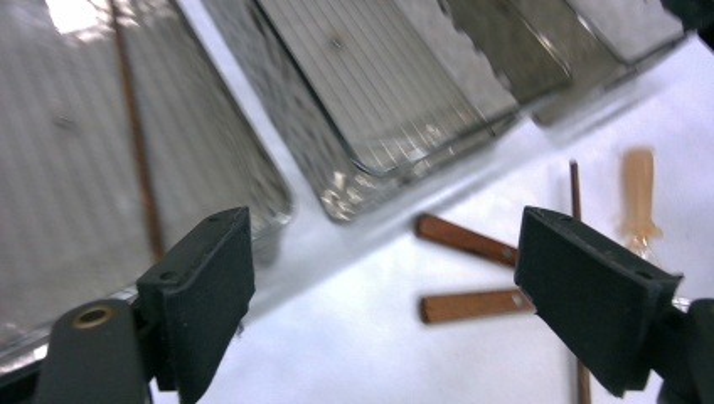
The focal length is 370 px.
point (34, 39) z distance from camera = 0.227 m
point (529, 251)-point (56, 53) closer to camera = Point (529, 251)
nearer item, point (160, 83) vs point (239, 295) = Point (239, 295)
estimated depth of the dark brown chopstick at pixel (135, 142) = 0.217 m
more distant of point (455, 347) / point (490, 66) = Point (490, 66)
point (455, 347) to the dark brown chopstick at pixel (135, 142) dist = 0.227 m
